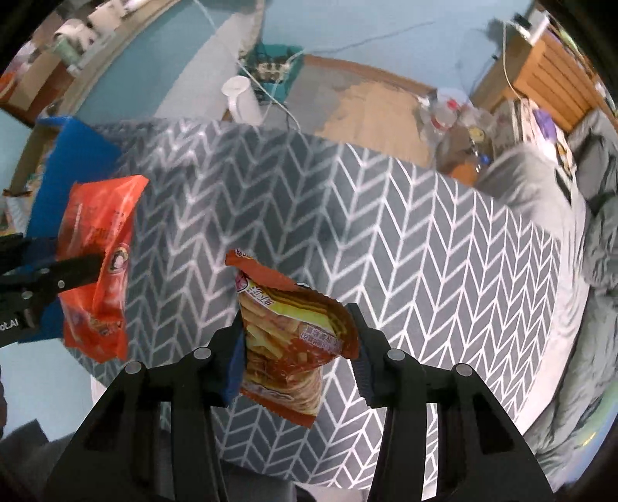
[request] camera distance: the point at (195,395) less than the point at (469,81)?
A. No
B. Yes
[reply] B
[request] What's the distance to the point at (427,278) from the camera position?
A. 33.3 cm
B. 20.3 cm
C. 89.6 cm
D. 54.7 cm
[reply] B
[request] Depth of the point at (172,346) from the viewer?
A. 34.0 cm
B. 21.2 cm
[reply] B
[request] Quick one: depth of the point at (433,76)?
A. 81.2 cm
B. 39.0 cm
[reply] A
